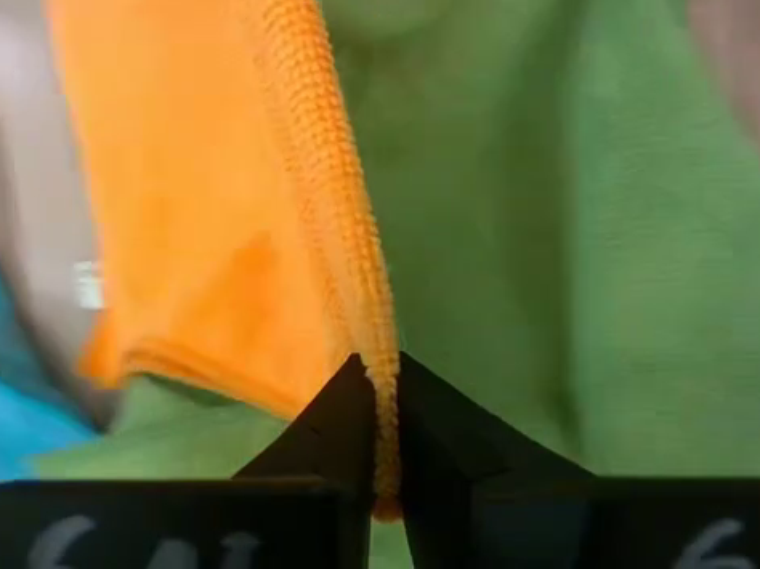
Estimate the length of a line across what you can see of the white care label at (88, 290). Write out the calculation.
Actual size ≈ 2.2 cm
Edges: (88, 262), (88, 308)
Size in pixels = 308 − 262 = 46 px
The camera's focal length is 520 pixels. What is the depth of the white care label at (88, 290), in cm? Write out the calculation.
Depth = focal length × actual size / size in pixels = 520 × 2.2 / 46 = 24.9 cm
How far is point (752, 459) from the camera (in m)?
0.123
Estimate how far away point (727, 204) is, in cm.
12.2
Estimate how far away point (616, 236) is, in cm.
13.2
